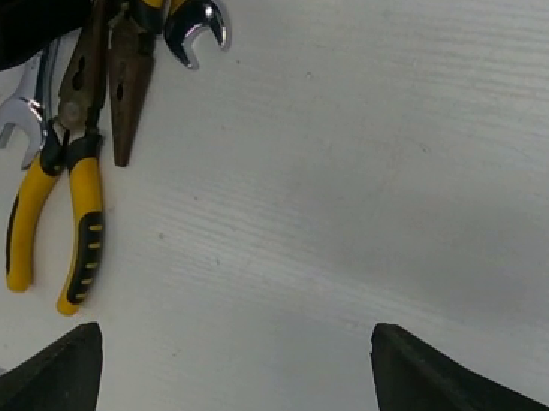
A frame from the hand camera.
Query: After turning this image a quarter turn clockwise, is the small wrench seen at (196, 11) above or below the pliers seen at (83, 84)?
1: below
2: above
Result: 1
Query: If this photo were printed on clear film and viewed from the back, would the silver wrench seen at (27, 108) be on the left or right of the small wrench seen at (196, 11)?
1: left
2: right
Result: 2
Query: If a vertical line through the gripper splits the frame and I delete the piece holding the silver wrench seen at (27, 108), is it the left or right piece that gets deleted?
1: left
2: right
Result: 1
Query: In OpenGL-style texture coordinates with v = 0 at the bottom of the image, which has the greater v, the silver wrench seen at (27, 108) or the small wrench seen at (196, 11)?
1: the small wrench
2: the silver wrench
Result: 1
